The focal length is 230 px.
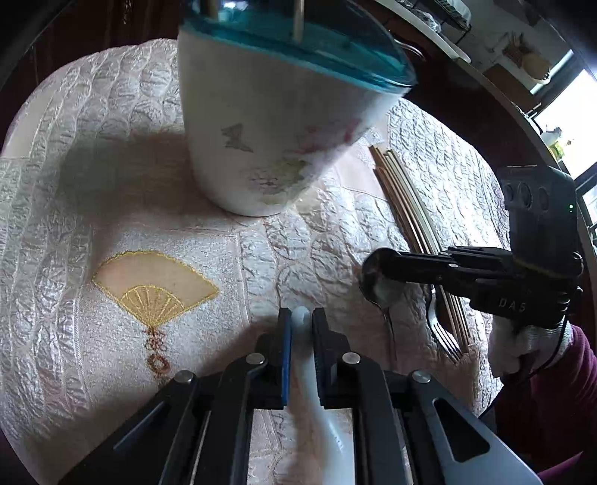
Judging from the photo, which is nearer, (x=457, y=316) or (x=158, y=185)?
(x=158, y=185)

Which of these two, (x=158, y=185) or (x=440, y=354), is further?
(x=440, y=354)

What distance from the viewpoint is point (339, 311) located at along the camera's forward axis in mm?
145

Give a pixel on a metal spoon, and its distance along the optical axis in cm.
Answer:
[375, 283], 16.0 cm

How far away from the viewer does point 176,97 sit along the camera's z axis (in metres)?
0.14

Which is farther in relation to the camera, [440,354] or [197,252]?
[440,354]

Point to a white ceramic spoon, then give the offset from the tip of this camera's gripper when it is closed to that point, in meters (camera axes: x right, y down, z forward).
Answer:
(324,417), offset (0.016, 0.062, -0.018)

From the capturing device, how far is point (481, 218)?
0.32 m

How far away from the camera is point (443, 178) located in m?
0.29

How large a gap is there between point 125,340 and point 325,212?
0.524 ft

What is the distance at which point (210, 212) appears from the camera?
5.45 inches

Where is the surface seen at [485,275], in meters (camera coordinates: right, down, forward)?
(0.121, 0.012, 0.111)

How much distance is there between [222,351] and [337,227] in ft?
0.39

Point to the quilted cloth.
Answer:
(75, 231)

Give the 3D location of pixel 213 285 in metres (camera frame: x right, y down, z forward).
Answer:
(-0.047, 0.017, 0.122)

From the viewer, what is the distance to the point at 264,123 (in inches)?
2.93

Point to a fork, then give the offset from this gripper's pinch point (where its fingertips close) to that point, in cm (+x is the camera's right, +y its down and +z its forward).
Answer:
(441, 331), offset (13.4, 3.6, 4.5)

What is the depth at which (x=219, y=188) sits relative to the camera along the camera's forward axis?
12.3 centimetres

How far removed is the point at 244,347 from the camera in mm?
115

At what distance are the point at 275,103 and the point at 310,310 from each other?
11.3cm

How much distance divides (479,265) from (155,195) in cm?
25.6
